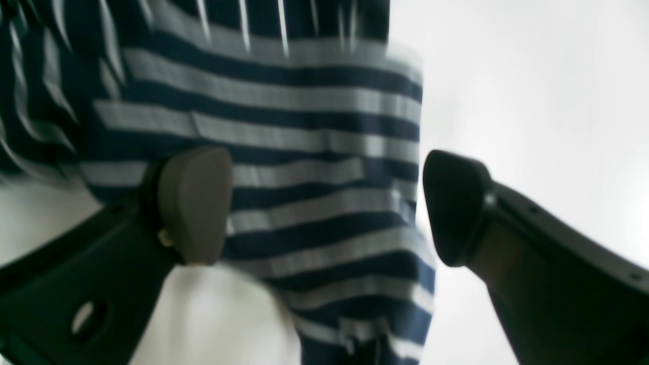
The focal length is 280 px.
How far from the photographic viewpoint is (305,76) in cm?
16.8

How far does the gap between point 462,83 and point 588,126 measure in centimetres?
11.9

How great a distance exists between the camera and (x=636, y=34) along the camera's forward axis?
222mm

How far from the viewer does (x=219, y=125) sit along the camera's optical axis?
14.1 cm

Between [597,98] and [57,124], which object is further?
[597,98]

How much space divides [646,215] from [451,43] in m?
0.236

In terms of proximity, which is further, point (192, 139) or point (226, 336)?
point (226, 336)

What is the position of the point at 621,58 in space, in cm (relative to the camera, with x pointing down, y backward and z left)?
(-10.3, -22.3, -24.4)

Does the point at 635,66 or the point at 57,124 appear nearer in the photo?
the point at 57,124

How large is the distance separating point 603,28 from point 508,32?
8.6 centimetres

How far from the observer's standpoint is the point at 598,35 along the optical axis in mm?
218

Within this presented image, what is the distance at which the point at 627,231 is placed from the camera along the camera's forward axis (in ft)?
0.785

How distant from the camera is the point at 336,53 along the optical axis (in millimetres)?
169

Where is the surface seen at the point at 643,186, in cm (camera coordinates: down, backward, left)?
(0.3, -23.8, -27.8)

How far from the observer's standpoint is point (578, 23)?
21.5cm

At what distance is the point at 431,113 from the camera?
0.677 ft

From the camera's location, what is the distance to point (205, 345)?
0.193 m

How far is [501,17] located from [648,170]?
7.48 inches

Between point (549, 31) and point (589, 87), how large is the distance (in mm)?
58

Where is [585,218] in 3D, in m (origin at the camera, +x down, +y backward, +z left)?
(0.030, -0.232, -0.220)

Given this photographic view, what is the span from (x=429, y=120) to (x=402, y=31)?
0.216ft
